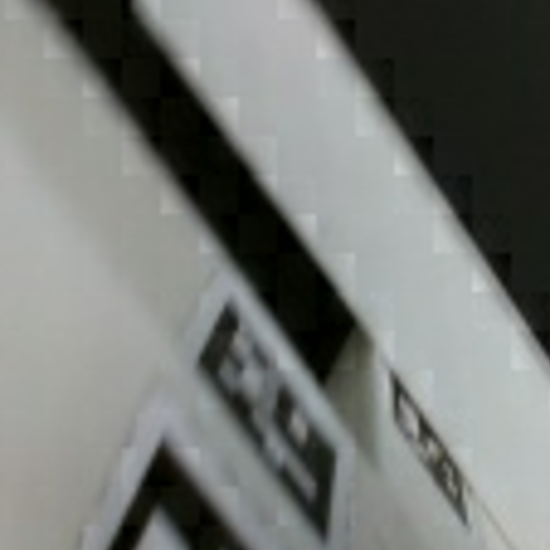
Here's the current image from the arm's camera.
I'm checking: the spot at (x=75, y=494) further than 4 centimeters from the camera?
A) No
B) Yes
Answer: B
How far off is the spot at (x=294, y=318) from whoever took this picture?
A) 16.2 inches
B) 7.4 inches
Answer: B
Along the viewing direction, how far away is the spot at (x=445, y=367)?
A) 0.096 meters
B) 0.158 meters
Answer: B
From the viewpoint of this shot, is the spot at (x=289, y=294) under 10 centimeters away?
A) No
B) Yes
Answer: A
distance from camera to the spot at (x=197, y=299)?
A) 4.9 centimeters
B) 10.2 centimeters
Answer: B
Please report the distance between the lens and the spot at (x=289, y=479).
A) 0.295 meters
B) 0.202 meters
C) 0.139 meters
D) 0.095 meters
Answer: D
